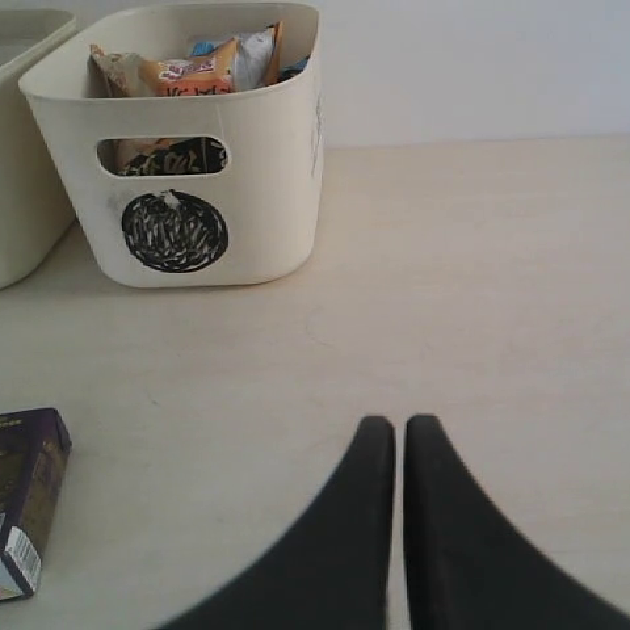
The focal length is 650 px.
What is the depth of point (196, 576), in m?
0.284
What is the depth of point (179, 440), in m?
0.347
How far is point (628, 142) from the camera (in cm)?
66.8
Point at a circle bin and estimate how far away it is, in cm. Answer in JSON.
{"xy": [273, 172], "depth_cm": 41.4}
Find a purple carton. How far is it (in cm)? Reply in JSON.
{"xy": [20, 504], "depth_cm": 27.9}
